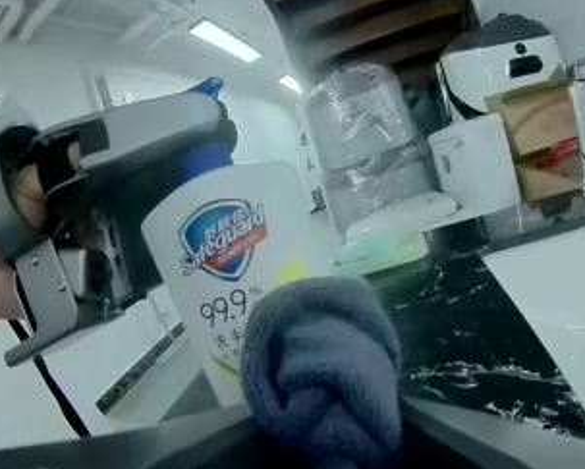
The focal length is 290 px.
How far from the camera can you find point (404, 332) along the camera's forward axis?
19.8 centimetres

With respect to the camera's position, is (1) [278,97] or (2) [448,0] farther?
(1) [278,97]

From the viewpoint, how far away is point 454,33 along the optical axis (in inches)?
69.52

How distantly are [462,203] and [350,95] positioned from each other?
0.701 metres

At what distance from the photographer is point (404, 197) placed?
127.5 cm

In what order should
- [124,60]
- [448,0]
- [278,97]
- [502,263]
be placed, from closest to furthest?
[502,263]
[448,0]
[124,60]
[278,97]

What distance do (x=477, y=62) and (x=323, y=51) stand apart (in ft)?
4.197

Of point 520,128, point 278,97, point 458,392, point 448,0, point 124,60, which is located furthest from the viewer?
point 278,97

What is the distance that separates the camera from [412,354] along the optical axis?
0.172 metres

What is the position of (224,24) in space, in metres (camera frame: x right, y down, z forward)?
(-0.706, -1.981, 2.498)

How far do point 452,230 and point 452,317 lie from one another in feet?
0.684

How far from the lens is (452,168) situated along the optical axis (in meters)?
0.939

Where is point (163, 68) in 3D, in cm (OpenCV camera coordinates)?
(-123.5, -151.9, 250.4)

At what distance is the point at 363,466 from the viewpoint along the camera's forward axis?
0.213ft

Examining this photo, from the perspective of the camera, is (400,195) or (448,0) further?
(448,0)

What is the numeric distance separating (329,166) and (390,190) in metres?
0.330

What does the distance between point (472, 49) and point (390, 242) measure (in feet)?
3.846

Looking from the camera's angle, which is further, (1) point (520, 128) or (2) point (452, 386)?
(1) point (520, 128)

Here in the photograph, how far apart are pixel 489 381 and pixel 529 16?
1849mm

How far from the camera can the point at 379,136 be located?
4.087 ft

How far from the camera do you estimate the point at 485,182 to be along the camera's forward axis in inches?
32.35

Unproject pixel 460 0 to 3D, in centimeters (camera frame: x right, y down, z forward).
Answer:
(103.9, -161.3, 146.8)

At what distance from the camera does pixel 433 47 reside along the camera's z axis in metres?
1.853
